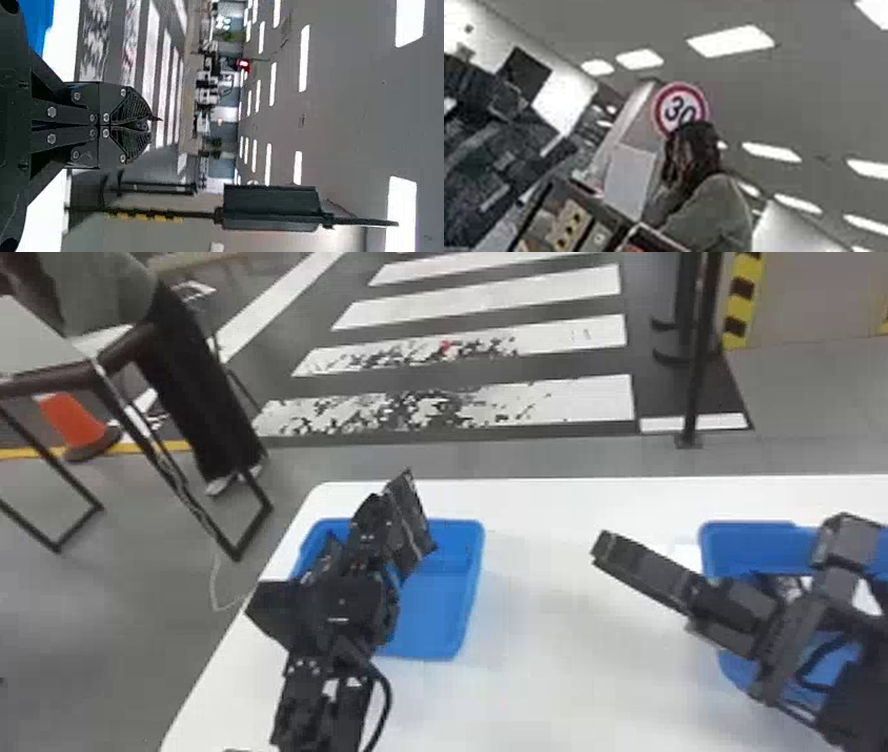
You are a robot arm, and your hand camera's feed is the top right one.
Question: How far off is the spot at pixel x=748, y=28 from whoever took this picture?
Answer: about 416.4 centimetres

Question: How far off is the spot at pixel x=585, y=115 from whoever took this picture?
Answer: about 760.2 centimetres

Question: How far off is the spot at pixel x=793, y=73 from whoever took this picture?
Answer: about 446.7 centimetres

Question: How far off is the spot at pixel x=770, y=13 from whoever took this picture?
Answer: about 379.1 centimetres

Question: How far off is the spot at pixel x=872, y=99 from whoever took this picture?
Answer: about 415.3 centimetres

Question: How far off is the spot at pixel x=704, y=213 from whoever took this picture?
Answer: about 214.0 centimetres

